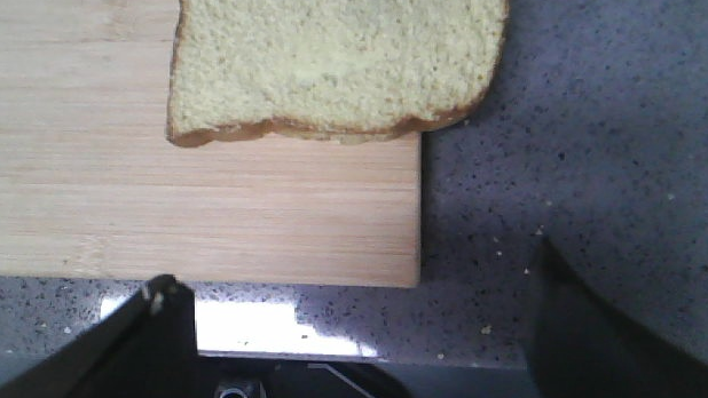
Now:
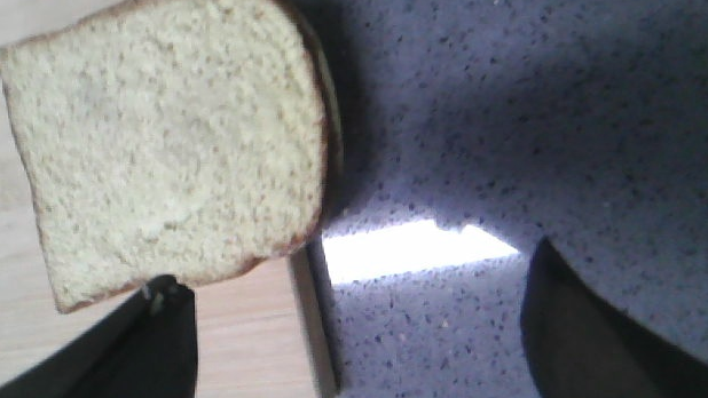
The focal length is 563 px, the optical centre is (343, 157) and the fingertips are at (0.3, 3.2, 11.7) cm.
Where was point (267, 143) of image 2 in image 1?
[450, 26]
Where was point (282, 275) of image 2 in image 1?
[410, 154]
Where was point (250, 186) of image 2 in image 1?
[425, 58]
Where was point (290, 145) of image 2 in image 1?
[471, 32]
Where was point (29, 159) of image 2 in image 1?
out of view
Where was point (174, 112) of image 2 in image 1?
out of view
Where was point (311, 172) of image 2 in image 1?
[485, 57]
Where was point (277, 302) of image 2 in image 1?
[398, 177]
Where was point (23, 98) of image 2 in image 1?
out of view
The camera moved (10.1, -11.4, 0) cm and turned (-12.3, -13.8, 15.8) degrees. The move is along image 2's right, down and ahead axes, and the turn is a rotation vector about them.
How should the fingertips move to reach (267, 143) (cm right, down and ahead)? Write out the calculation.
Match in image 1: (450, 26)
Lens distortion: small
Without the rotation = (450, 26) rotated by (12.3, 13.8, -15.8) degrees = (549, -175)
Disparity in y = -175 - 143 = -318 px
Pixels from centre = -175 - 157 = -332 px
Depth = (focal length · move down - pixels from centre · move ahead) / disparity = (563 · (-11.4) - (-332) · 0) / (-318) = (-6418.2 - 0) / (-318) = -6418.2 / (-318) = 20.2 cm
Right of the camera = (x - centre x) · depth / focal length = (267 - 343) · 20.2 / 563 = -2.7 cm
Down from the camera = (y - centre y) · depth / focal length = (143 - 157) · 20.2 / 563 = -0.5 cm
Offset = (right, down, depth) - fingertips = (-2.7, -0.5, 20.2) - (0.3, 3.2, 11.7) = (-3.0, -3.7, 8.5) cm
If I closed now, would that point be between the fingertips? no
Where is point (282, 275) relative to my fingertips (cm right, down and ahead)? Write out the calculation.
Match in image 1: (410, 154)
Lens distortion: small
Without the rotation = (410, 154) rotated by (12.3, 13.8, -15.8) degrees = (536, -12)
Disparity in y = -12 - 275 = -287 px
Pixels from centre = -12 - 157 = -169 px
Depth = (focal length · move down - pixels from centre · move ahead) / disparity = (563 · (-11.4) - (-169) · 0) / (-287) = (-6418.2 - 0) / (-287) = -6418.2 / (-287) = 22.4 cm
Right of the camera = (x - centre x) · depth / focal length = (282 - 343) · 22.4 / 563 = -2.4 cm
Down from the camera = (y - centre y) · depth / focal length = (275 - 157) · 22.4 / 563 = 4.7 cm
Offset = (right, down, depth) - fingertips = (-2.4, 4.7, 22.4) - (0.3, 3.2, 11.7) = (-2.7, 1.5, 10.7) cm
If I closed now, would that point be between the fingertips? no
